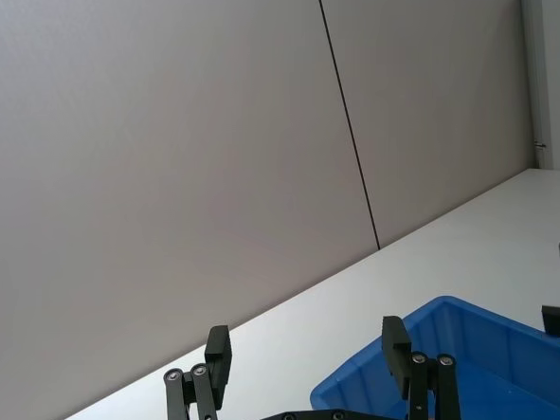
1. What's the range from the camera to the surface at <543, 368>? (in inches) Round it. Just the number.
12
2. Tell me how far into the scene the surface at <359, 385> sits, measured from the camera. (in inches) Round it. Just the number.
13
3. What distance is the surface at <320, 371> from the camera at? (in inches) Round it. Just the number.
17
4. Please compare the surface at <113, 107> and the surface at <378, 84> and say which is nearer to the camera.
surface at <113, 107>
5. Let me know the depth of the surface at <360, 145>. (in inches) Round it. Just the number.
24
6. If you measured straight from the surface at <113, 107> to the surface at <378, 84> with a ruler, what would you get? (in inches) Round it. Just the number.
16
